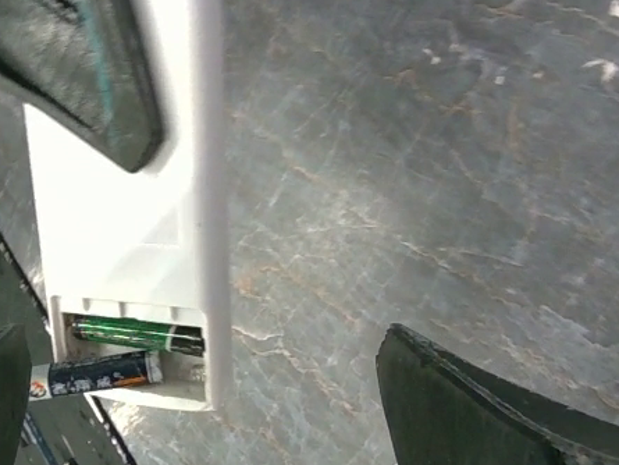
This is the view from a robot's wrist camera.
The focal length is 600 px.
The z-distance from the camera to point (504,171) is 29.6 centimeters.
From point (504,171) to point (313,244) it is 9.8 centimeters.
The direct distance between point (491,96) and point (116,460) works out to 30.6 centimeters.
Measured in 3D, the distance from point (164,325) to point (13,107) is 33.2 centimeters.
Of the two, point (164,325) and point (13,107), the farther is point (13,107).
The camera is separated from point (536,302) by 28.8 centimeters.
